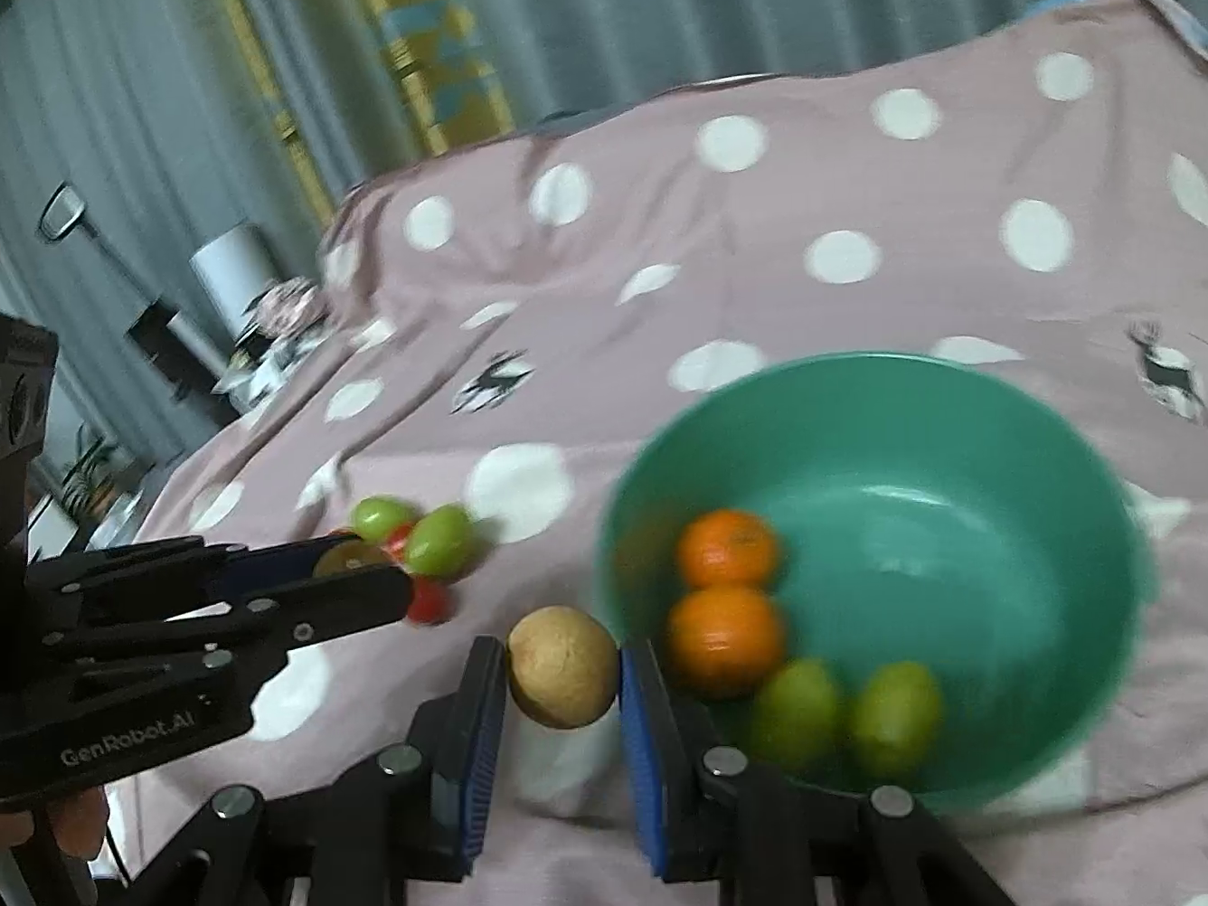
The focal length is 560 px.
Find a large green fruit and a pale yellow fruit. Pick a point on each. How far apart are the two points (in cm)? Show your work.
Large green fruit: pixel (445, 539), depth ≈ 31.0 cm
Pale yellow fruit: pixel (561, 653), depth ≈ 11.0 cm
Gap across the image ≈ 7.0 cm
Depth gap = 31.0 - 11.0 = 20.0 cm
Total distance = √(gap across the image² + depth gap²) = √(7.0² + 20.0²) = 21.2 cm
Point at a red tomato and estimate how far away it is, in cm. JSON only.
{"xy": [429, 604], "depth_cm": 29.4}
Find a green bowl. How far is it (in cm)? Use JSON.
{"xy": [952, 531], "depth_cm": 21.9}
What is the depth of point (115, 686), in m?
0.083
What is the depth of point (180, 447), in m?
1.846
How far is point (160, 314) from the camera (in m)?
1.108
